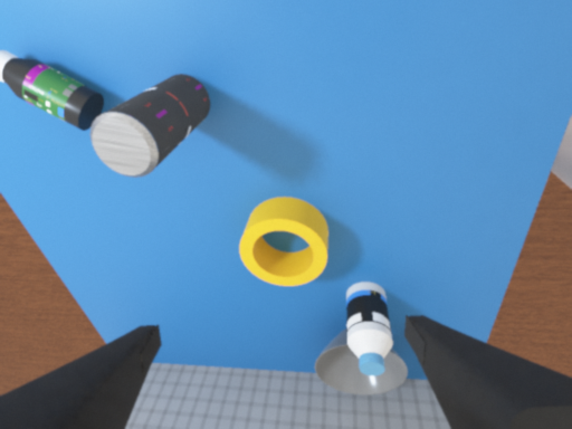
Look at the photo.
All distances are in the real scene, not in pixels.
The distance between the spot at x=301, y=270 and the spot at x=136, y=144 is 25cm.
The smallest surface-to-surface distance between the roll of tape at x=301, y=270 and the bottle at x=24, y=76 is 21cm.
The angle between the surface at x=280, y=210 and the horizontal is 90 deg.
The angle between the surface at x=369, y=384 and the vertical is 30 deg.
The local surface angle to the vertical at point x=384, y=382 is 29 deg.
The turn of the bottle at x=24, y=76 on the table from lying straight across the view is 29 deg.
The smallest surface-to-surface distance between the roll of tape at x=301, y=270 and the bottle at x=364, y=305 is 8cm.
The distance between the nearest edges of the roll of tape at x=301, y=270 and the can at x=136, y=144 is 12cm.
